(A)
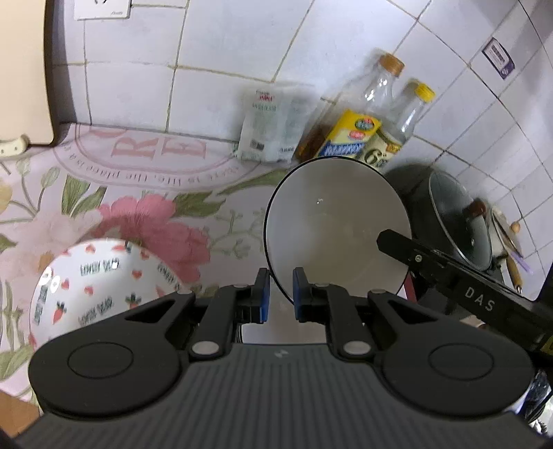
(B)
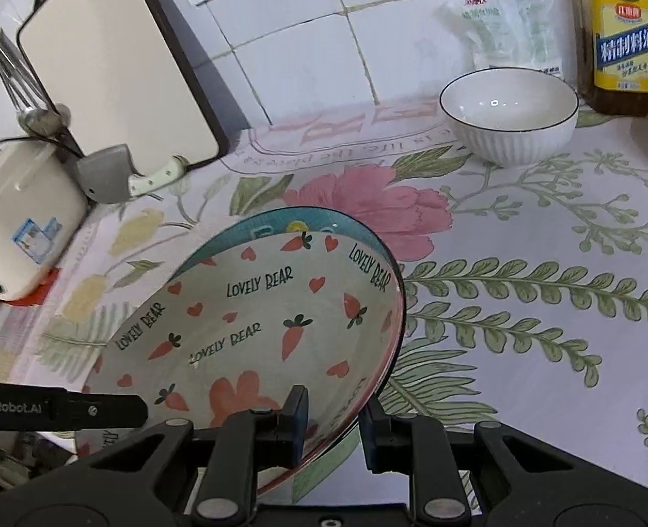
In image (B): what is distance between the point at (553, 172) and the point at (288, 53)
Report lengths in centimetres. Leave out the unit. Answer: 32.9
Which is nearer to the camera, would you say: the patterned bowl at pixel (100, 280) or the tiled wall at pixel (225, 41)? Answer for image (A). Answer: patterned bowl
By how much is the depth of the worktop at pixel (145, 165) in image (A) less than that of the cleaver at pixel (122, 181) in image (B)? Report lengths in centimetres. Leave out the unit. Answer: 18.7
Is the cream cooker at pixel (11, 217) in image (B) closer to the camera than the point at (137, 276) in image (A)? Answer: no
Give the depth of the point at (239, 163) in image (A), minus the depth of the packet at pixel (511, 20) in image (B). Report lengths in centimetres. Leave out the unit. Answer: 13.7
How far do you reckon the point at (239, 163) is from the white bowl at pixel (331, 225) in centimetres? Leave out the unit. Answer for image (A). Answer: 27.2
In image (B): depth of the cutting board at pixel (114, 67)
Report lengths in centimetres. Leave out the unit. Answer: 42.1
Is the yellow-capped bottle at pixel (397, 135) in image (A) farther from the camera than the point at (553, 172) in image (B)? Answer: yes
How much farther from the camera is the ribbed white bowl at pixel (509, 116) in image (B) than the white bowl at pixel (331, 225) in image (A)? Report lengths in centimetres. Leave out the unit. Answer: 10.7
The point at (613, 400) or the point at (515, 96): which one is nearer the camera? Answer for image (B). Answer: point at (613, 400)
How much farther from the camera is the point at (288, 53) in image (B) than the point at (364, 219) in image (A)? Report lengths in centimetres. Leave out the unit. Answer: 22.5
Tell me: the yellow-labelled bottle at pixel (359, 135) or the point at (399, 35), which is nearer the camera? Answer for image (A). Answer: point at (399, 35)
